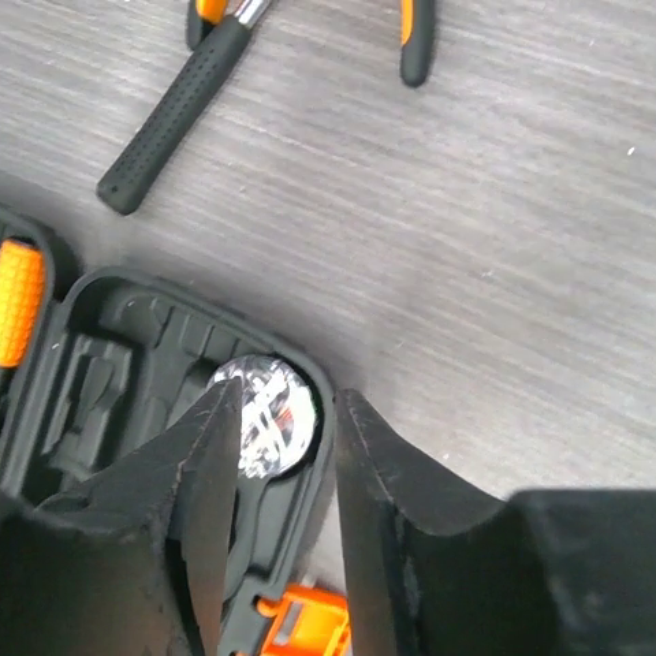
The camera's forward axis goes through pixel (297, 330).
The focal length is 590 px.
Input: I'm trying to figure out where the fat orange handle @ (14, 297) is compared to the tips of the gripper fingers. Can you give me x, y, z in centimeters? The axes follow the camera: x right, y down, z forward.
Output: (-13.5, -3.3, 13.8)
